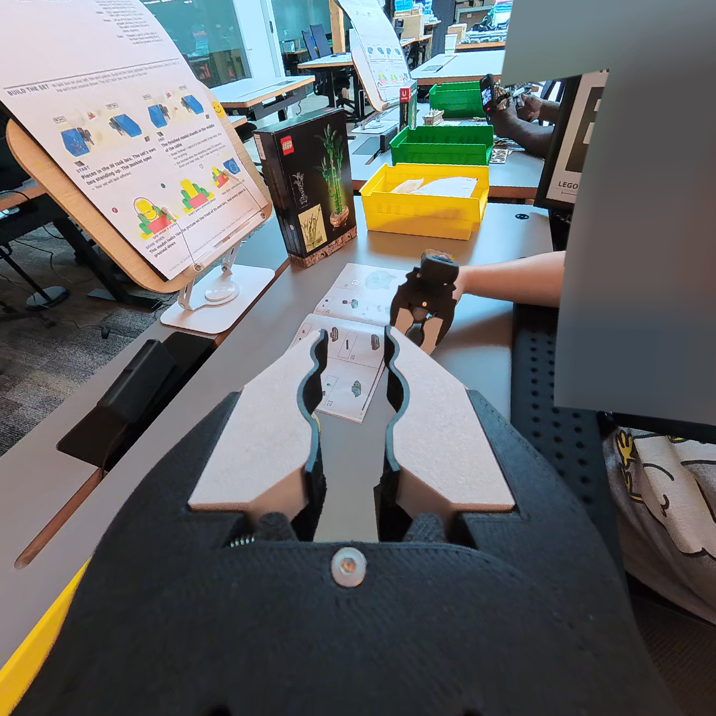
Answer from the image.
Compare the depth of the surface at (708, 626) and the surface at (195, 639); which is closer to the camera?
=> the surface at (195, 639)
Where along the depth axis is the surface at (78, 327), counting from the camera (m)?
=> 1.795 metres
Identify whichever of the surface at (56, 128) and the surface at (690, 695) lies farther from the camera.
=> the surface at (56, 128)
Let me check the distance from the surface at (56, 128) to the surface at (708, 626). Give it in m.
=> 0.927 metres
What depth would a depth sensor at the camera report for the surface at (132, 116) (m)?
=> 0.417 metres
